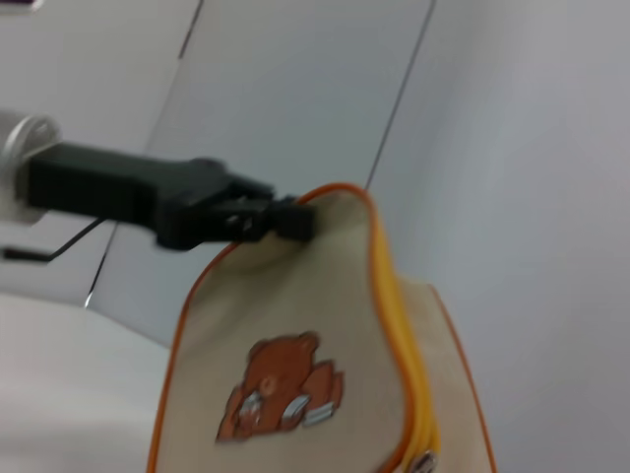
distance from camera to the spot at (167, 113) = 98cm
depth of the spot at (501, 376) = 71cm
far object the spot at (442, 164) vs the spot at (87, 425) = The spot at (442, 164)
